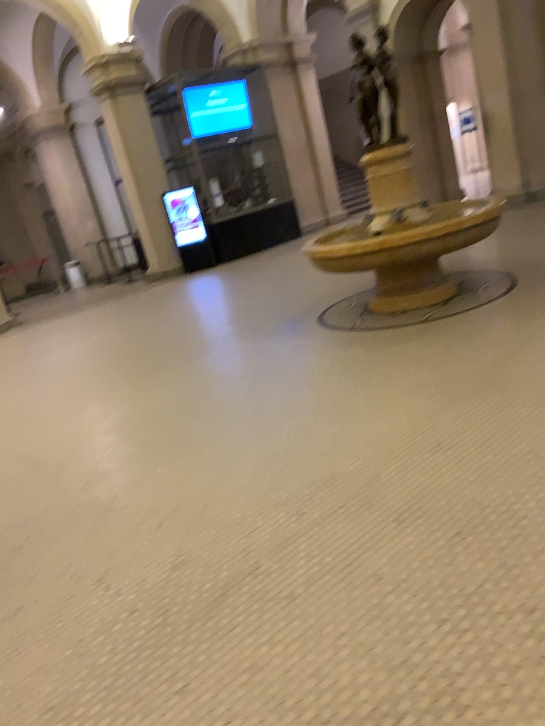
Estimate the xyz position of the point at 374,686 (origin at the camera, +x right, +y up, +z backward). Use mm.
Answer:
(306, -979, -1780)

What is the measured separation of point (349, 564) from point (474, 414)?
1.39 metres

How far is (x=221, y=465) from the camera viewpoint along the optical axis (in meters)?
3.54

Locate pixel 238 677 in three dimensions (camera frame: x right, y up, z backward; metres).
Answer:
(-0.11, -1.04, -1.94)

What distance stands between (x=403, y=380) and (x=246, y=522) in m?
1.76

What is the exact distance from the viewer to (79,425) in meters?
4.91

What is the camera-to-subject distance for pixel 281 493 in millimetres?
3045

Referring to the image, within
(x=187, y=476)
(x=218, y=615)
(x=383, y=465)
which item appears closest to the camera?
(x=218, y=615)

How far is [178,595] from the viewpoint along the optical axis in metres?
2.44

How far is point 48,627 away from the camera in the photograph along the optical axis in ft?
8.07

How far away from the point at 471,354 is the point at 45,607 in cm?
315

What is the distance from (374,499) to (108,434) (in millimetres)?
2468

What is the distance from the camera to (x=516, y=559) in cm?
216

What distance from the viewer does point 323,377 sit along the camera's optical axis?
4.59 meters

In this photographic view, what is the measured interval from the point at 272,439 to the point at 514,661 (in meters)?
2.11

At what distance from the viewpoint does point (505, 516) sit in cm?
241

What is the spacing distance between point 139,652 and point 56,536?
4.03 feet

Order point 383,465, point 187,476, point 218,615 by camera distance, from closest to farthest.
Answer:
1. point 218,615
2. point 383,465
3. point 187,476

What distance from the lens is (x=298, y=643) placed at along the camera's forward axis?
2.02 m

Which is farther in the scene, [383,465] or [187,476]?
[187,476]

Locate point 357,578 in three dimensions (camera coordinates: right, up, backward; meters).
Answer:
(0.33, -0.84, -2.27)

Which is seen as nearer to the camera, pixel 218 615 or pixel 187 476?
pixel 218 615
